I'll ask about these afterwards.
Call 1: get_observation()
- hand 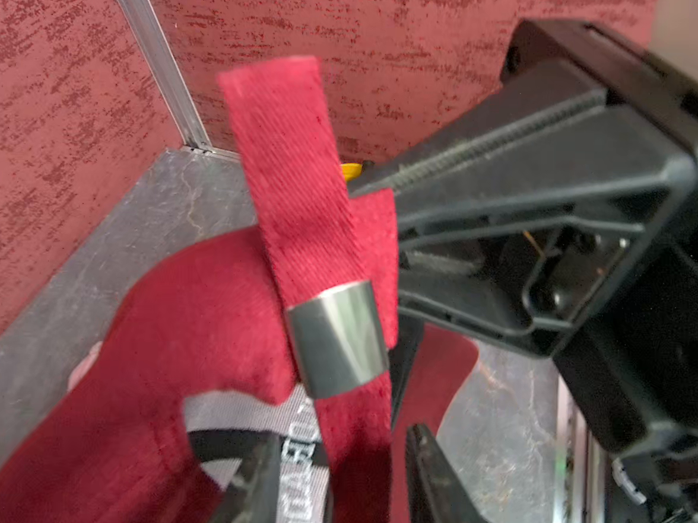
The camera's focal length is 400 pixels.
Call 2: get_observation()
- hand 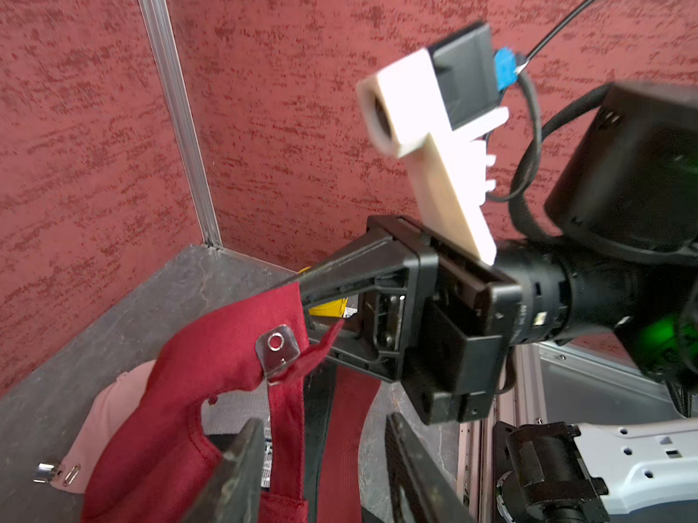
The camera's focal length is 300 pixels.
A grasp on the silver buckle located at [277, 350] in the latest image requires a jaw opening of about 17 mm.
